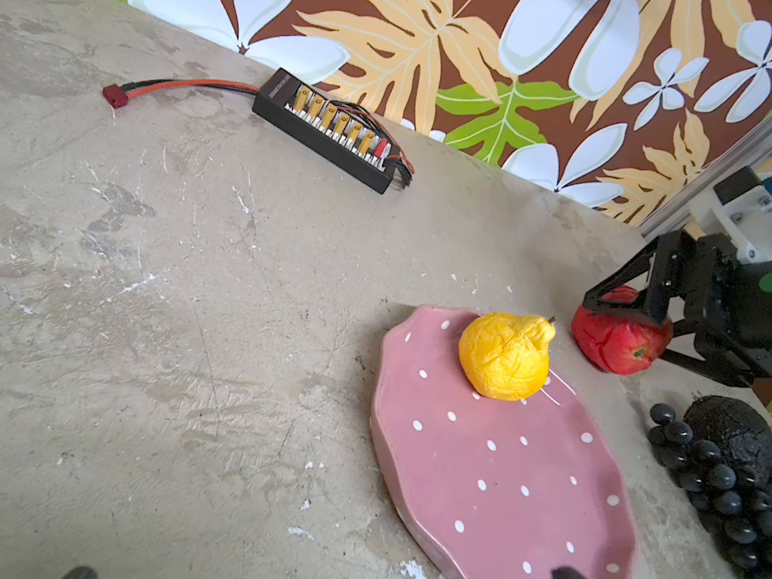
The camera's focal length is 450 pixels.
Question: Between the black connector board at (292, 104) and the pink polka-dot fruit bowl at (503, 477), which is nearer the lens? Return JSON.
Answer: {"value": "pink polka-dot fruit bowl"}

